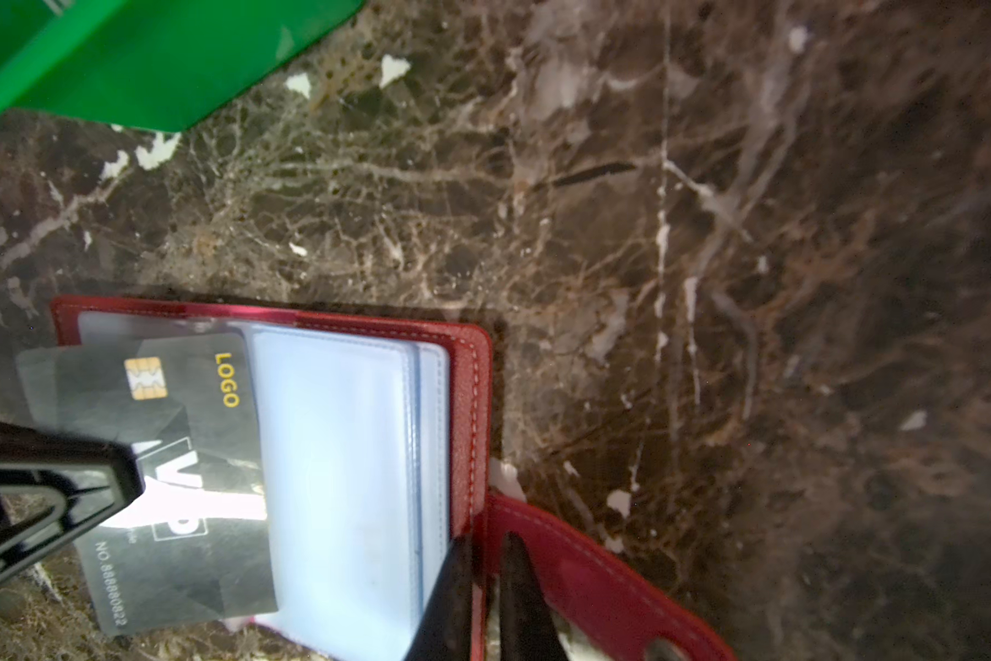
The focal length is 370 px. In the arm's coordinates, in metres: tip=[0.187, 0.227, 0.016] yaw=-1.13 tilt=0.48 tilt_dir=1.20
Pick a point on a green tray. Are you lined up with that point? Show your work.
Green tray: pixel (132, 63)
Going straight down, the gripper lands at: (487, 539)
Gap right in the picture ≈ -0.071 m
Gap up in the picture ≈ 0.109 m
Picture right, in the arm's axes = (cos(yaw), sin(yaw)) = (cos(-1.13), sin(-1.13)) = (0.427, -0.904)
Picture up, in the arm's axes = (-sin(yaw), cos(yaw)) = (0.904, 0.427)
Move = gap right * picture right + gap up * picture up = -0.071 * (0.427, -0.904) + 0.109 * (0.904, 0.427) = (0.068, 0.111) m
Goal = tip + move = (0.187, 0.227) + (0.068, 0.111) = (0.255, 0.338) m
Length of the move = sqrt(0.068^2 + 0.111^2) = 0.130 m
Lined up (within 0.02 m)? 0.130 >= 0.02, so no
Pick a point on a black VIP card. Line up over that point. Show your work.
Black VIP card: pixel (177, 561)
Going straight down, the gripper lands at: (487, 539)
Gap right in the picture ≈ -0.093 m
Gap up in the picture ≈ -0.014 m
Picture right, in the arm's axes = (cos(yaw), sin(yaw)) = (cos(-1.13), sin(-1.13)) = (0.427, -0.904)
Picture up, in the arm's axes = (-sin(yaw), cos(yaw)) = (0.904, 0.427)
Move = gap right * picture right + gap up * picture up = -0.093 * (0.427, -0.904) + (-0.014) * (0.904, 0.427) = (-0.052, 0.078) m
Goal = tip + move = (0.187, 0.227) + (-0.052, 0.078) = (0.135, 0.305) m
Length of the move = sqrt((-0.052)^2 + 0.078^2) = 0.094 m
Lined up to begin with (within 0.02 m)? 0.094 >= 0.02, so no
